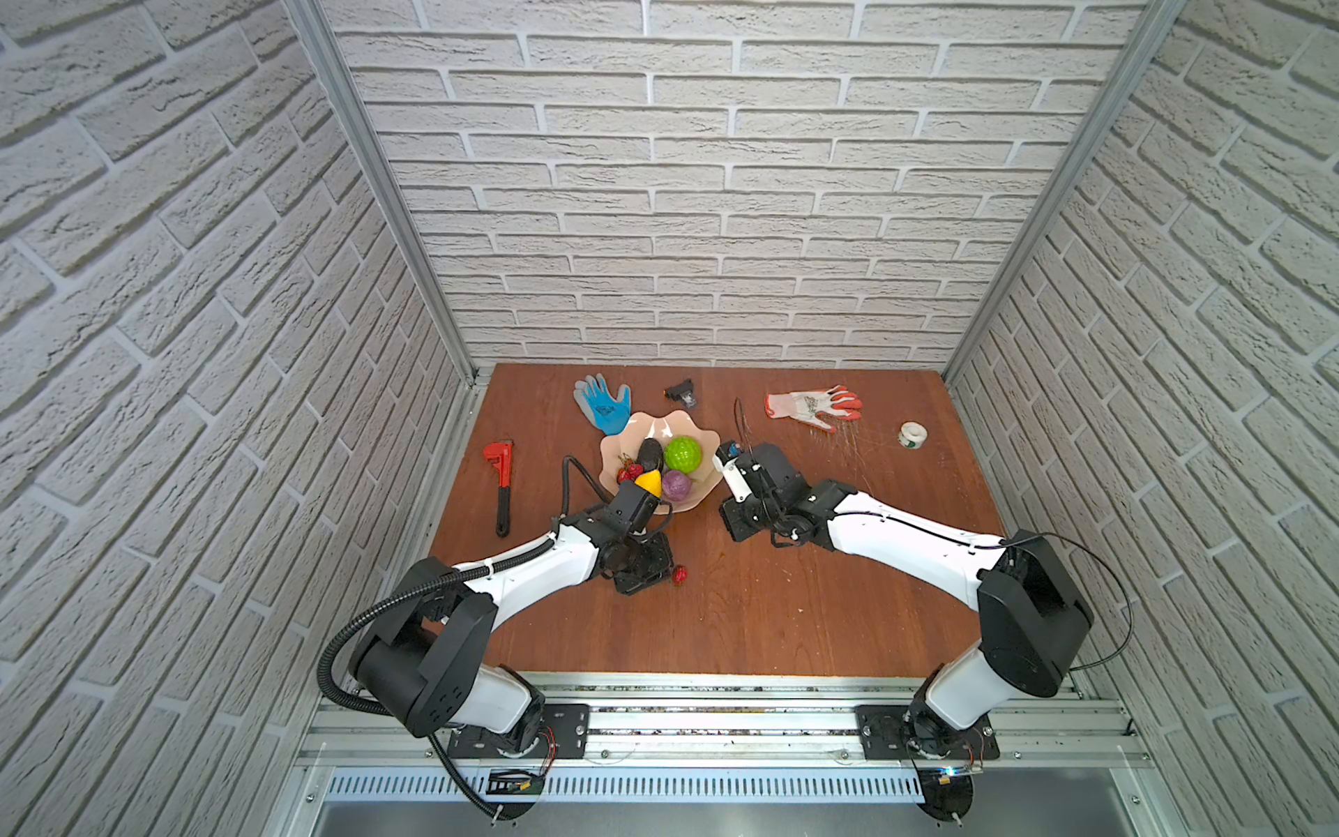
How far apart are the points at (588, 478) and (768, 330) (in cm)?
57.2
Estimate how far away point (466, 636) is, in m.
0.43
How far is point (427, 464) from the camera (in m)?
1.10
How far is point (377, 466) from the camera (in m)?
0.91
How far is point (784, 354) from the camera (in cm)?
125.6
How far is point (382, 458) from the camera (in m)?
0.92
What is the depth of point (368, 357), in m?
0.88
